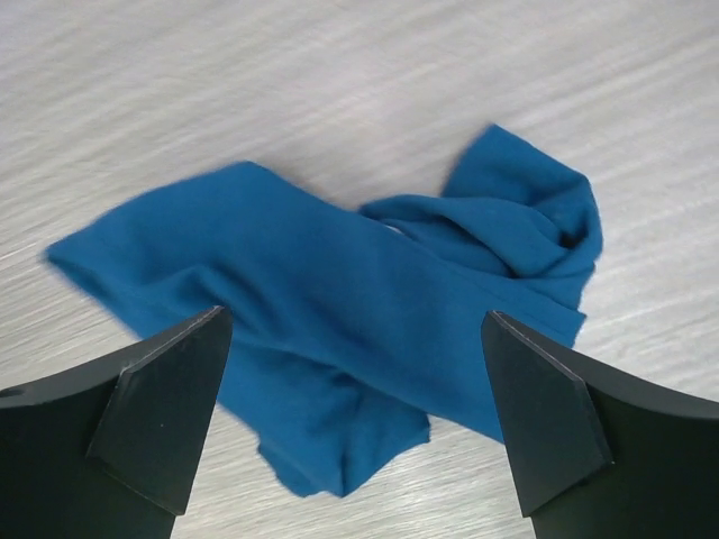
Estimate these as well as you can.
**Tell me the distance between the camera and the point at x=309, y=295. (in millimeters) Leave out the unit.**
229

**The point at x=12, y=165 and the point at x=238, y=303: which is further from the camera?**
point at x=12, y=165

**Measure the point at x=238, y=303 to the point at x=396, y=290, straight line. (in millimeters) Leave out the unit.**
80

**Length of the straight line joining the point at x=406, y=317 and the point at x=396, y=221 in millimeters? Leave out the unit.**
58

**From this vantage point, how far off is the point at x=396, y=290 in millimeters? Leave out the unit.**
227

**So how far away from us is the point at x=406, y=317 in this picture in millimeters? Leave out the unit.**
225

